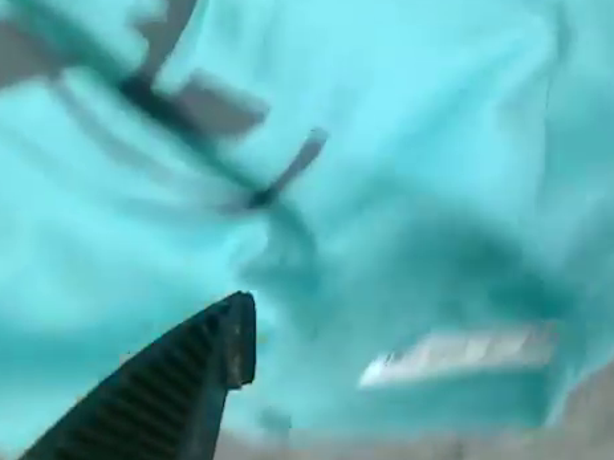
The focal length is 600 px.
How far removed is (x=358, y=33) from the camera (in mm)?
155

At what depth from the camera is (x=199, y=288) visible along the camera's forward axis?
0.638ft

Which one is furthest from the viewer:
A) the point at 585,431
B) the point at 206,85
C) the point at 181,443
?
the point at 585,431

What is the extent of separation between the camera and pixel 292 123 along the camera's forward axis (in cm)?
16.7

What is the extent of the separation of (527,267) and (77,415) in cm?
14.2

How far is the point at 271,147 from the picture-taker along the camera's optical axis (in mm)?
171

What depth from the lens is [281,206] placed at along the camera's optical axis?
0.18 m

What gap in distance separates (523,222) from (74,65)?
13.5 centimetres

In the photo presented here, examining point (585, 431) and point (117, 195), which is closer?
point (117, 195)

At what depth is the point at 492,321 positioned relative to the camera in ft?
0.65

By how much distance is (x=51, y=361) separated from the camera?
0.21 m

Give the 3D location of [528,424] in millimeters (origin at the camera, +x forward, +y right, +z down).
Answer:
(219, 80, 70)

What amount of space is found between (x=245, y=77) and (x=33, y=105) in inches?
2.38

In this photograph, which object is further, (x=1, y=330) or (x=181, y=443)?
(x=1, y=330)

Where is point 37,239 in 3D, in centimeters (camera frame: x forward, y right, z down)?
(18.8, -8.4, 0.3)

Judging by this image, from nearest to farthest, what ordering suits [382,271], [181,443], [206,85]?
[181,443] < [206,85] < [382,271]

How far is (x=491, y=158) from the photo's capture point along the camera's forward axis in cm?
17.0

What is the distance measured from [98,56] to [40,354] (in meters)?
0.11

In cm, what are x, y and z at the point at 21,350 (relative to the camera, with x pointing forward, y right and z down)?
(21.0, -10.0, 4.2)

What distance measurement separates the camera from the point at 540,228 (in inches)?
7.10

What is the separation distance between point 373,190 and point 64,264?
0.332ft

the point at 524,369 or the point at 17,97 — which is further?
the point at 524,369

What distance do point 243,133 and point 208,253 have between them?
42mm
